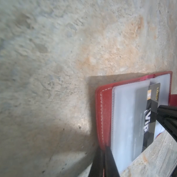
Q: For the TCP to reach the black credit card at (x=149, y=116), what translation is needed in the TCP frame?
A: Right 7 cm, up 0 cm and forward 5 cm
